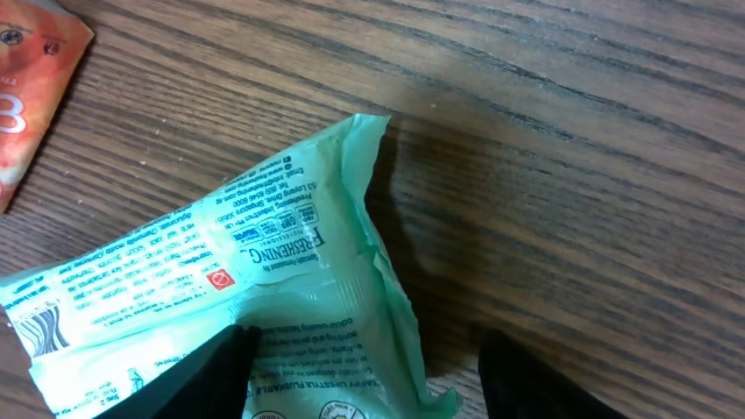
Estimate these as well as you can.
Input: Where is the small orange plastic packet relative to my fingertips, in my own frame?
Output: 8.6 cm left / 7.1 cm up / 3.6 cm forward.
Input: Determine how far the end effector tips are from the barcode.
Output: 8.8 cm.
